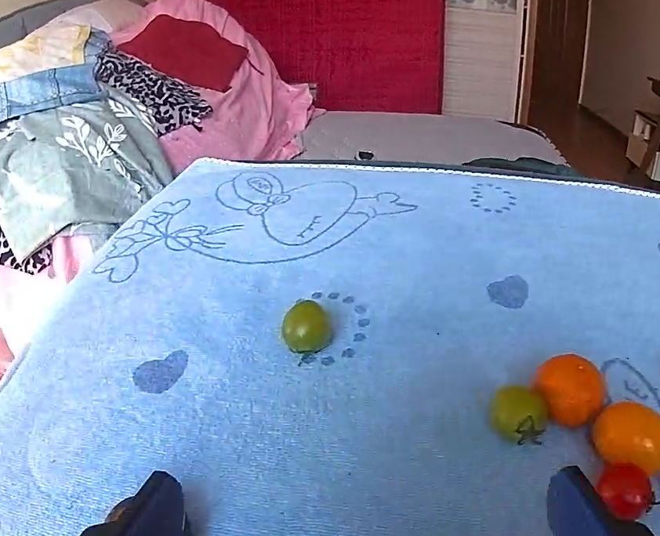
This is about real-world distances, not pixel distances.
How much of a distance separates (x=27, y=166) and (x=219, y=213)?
2.077ft

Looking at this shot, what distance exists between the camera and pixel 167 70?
145.6 cm

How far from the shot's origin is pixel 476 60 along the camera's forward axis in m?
3.011

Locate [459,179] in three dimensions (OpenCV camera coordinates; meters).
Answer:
(0.139, -0.099, 0.508)

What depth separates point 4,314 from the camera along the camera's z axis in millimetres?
873

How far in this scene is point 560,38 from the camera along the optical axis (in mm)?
4528

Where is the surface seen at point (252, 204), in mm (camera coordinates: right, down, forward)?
(-72, -59, 441)

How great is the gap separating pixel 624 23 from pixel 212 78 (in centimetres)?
389.9

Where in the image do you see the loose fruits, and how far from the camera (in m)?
(621,434), 0.188 m

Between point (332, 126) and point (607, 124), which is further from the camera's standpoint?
point (607, 124)

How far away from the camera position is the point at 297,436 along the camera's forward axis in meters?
0.227

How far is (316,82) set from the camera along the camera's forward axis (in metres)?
2.967

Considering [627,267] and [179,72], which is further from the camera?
[179,72]

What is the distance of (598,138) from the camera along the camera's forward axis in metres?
3.566

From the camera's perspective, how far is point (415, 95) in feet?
9.573

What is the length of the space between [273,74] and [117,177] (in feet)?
4.316

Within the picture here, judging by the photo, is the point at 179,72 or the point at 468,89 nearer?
the point at 179,72

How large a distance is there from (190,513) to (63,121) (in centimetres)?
93.4
